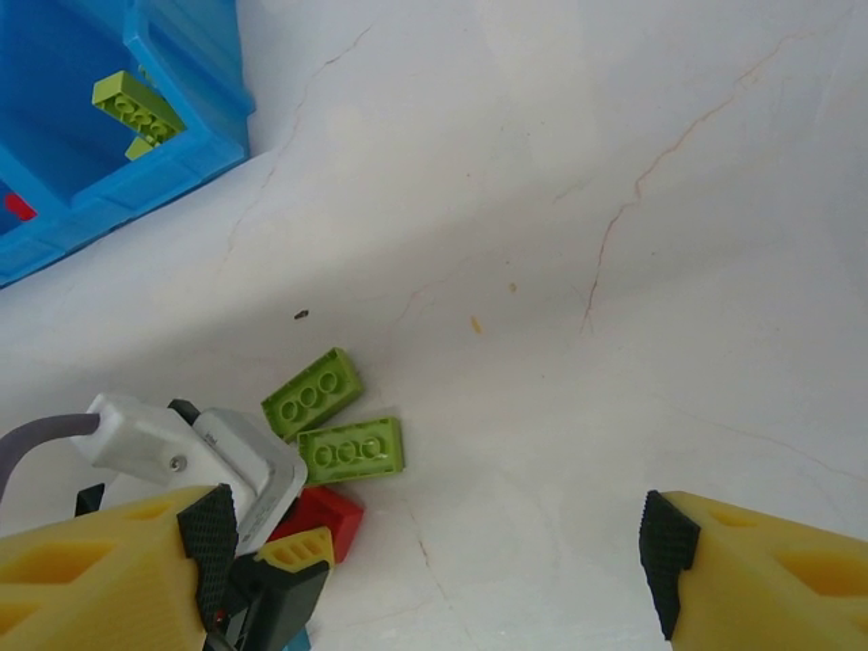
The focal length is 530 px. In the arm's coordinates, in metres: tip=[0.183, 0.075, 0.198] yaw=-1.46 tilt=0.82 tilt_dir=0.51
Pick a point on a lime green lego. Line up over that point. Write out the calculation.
Lime green lego: at (122, 95)
Spot straight below the gripper: (584, 492)
Offset right in the image ≈ -0.312 m
Offset up in the image ≈ 0.280 m
Image right, in the arm's axes = (cos(yaw), sin(yaw)) = (cos(-1.46), sin(-1.46)) = (0.111, -0.994)
Image up, in the arm's axes = (-sin(yaw), cos(yaw)) = (0.994, 0.111)
Move = offset right × image right + offset up × image up = -0.312 × (0.111, -0.994) + 0.280 × (0.994, 0.111) = (0.244, 0.341) m
Goal = tip + move = (0.183, 0.075) + (0.244, 0.341) = (0.427, 0.416) m
Length of the move = √(0.244² + 0.341²) = 0.419 m
Lined up to begin with (within 0.02 m)? 0.419 ≥ 0.02, so no
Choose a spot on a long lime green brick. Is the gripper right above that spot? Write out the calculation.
Long lime green brick: at (327, 385)
Spot straight below the gripper: (584, 492)
Offset right in the image ≈ -0.147 m
Offset up in the image ≈ 0.060 m
Image right, in the arm's axes = (cos(yaw), sin(yaw)) = (cos(-1.46), sin(-1.46)) = (0.111, -0.994)
Image up, in the arm's axes = (-sin(yaw), cos(yaw)) = (0.994, 0.111)
Move = offset right × image right + offset up × image up = -0.147 × (0.111, -0.994) + 0.060 × (0.994, 0.111) = (0.043, 0.153) m
Goal = tip + move = (0.183, 0.075) + (0.043, 0.153) = (0.226, 0.228) m
Length of the move = √(0.043² + 0.153²) = 0.159 m
Lined up (within 0.02 m)? 0.159 ≥ 0.02, so no
